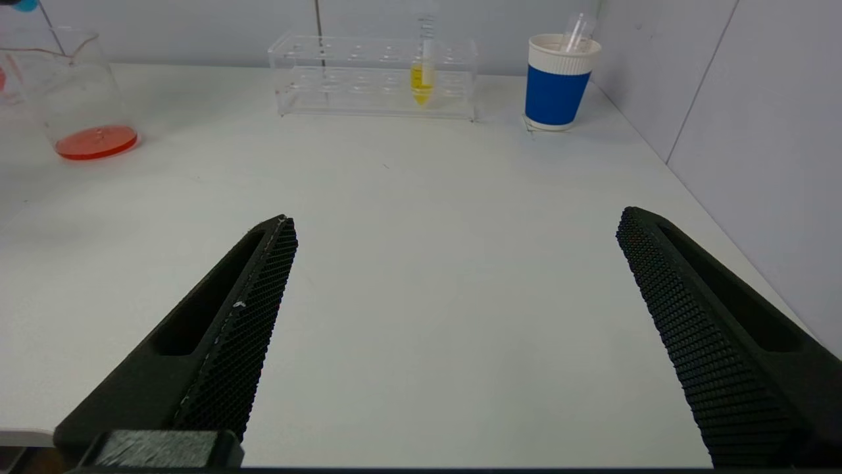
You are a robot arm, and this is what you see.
**Question:** What would you say the width of the cup located at (560, 68) is?
A. 2.5 inches
B. 1.2 inches
**Answer:** A. 2.5 inches

**Question:** Before I go further, how long is the cup located at (560, 68)?
A. 3.5 inches
B. 7.1 inches
**Answer:** A. 3.5 inches

